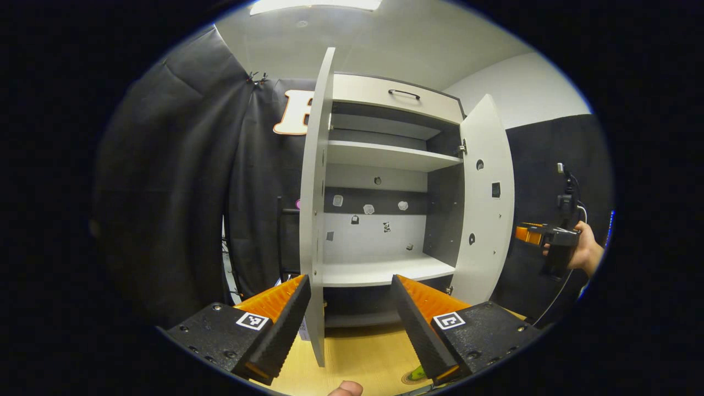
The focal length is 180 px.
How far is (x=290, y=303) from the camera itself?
91 millimetres

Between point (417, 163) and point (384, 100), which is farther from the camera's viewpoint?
point (417, 163)

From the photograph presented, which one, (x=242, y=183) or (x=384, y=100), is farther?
(x=242, y=183)

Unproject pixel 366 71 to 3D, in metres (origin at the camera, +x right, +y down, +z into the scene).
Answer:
(0.175, -1.745, 1.558)

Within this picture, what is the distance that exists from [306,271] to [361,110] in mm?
534

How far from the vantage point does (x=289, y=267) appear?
28.75 inches

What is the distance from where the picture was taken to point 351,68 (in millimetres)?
1512

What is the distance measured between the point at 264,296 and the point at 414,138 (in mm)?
854

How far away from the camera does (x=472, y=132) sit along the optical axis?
434 millimetres

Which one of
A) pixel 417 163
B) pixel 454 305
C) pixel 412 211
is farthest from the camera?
pixel 412 211

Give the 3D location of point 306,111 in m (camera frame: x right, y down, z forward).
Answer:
(-0.210, -0.470, 0.701)

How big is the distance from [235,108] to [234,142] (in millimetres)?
183

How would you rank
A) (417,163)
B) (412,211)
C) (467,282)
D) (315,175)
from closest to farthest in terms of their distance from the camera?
(315,175), (467,282), (417,163), (412,211)

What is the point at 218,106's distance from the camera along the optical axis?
42.7 cm

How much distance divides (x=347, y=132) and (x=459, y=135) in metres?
0.460

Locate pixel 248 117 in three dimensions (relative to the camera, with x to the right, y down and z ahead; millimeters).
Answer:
(-493, -449, 649)

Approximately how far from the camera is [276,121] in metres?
0.683

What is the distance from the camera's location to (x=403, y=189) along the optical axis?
0.745 meters

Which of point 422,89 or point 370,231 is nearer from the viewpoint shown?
point 422,89

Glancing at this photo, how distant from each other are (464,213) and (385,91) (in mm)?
510

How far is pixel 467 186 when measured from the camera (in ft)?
1.556

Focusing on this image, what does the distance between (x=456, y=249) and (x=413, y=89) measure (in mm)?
638

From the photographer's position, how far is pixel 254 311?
0.073m
